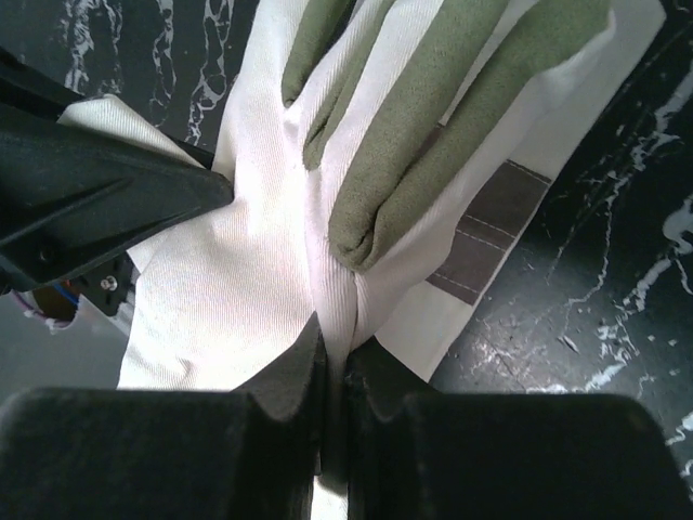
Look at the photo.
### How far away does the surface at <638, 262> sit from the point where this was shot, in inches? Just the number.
7.6

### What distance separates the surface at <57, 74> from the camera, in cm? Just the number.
36.2

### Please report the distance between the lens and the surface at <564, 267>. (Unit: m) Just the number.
0.209

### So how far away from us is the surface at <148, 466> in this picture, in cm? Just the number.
3.0

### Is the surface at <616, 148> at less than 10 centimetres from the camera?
No.

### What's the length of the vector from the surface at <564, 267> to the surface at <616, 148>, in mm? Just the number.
58

